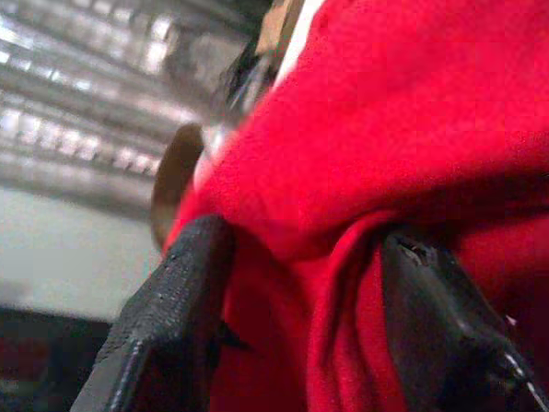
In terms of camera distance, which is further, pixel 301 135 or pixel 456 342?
pixel 301 135

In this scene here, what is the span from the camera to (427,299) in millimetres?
69

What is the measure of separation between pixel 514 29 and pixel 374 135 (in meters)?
0.033

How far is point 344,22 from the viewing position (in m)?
0.087

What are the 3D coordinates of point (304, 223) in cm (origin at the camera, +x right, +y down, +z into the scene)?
(0.7, 0.4, 9.1)

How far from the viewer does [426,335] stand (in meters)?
0.070

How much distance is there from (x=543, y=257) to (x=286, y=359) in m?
0.068

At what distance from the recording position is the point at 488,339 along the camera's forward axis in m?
0.060

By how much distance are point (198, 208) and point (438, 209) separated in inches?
2.44

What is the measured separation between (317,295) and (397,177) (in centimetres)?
4.2

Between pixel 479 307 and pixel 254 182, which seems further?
pixel 254 182

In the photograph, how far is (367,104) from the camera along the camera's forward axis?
0.273 ft

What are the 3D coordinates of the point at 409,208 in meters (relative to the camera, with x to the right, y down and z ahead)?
(0.030, 0.001, 0.082)

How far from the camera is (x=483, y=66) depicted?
0.244 feet

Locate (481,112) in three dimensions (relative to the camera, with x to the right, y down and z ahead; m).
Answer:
(0.040, -0.018, 0.071)

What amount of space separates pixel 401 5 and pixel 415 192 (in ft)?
0.131

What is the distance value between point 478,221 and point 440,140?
0.026 m

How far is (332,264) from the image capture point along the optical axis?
0.089 meters

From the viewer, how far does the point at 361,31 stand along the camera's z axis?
8.3 centimetres

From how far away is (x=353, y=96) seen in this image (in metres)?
0.084
